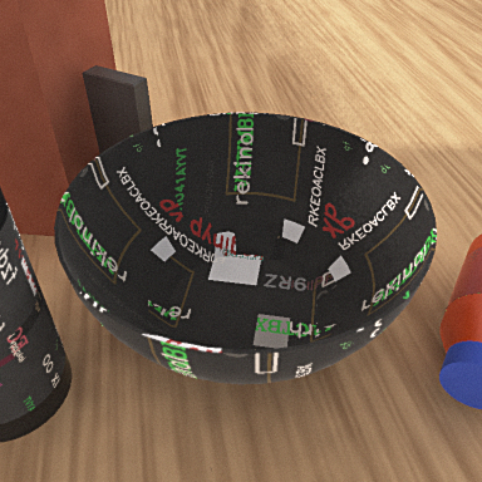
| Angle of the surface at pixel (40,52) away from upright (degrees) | 0 |
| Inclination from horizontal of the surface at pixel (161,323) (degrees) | 46 |
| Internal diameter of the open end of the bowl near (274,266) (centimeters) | 16.6 |
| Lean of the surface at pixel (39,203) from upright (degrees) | 0 |
